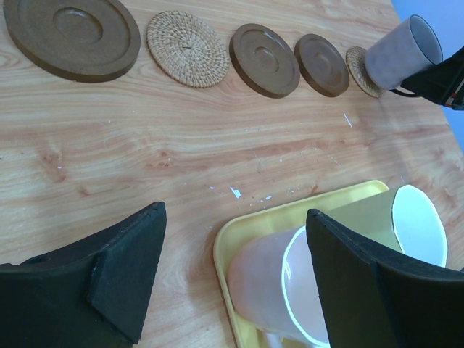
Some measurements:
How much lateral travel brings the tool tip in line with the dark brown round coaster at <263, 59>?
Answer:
Right by 0.031m
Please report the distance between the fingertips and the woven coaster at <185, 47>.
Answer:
0.245m
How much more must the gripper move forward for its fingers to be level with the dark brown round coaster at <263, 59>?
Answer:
0.283m
